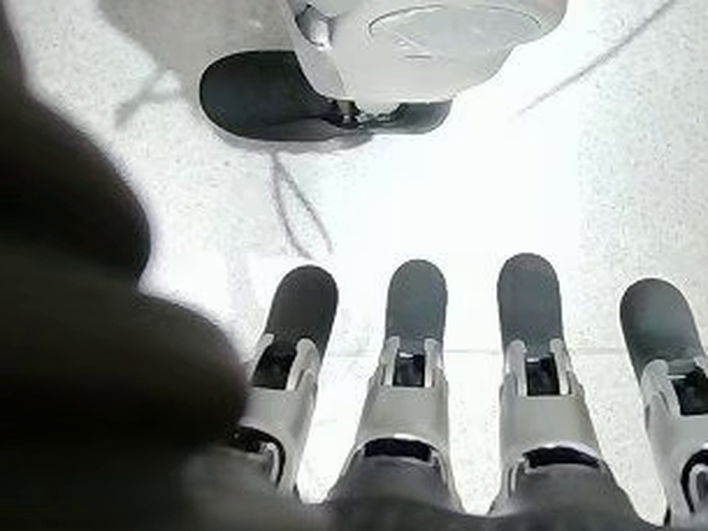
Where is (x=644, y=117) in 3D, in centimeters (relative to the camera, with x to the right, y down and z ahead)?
(22.4, -11.4, 51.8)

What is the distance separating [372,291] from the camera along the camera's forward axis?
51.3cm

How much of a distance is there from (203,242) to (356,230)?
0.359 ft

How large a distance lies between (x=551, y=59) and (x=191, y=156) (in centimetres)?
27.2

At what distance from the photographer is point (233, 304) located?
0.505m

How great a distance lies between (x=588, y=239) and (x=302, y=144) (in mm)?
231

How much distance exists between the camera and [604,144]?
52.0 cm

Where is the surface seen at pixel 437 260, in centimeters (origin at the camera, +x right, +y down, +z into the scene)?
(6.4, -0.3, 51.8)

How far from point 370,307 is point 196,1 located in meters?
0.242

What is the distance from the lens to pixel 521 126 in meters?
0.515

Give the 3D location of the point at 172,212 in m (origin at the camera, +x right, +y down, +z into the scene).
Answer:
(-0.125, -0.037, 0.496)

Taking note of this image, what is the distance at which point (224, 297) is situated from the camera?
19.88 inches

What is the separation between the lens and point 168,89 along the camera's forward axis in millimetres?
486

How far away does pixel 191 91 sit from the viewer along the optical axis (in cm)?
48.8

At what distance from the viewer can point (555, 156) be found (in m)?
0.519

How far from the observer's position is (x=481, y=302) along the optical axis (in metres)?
0.521
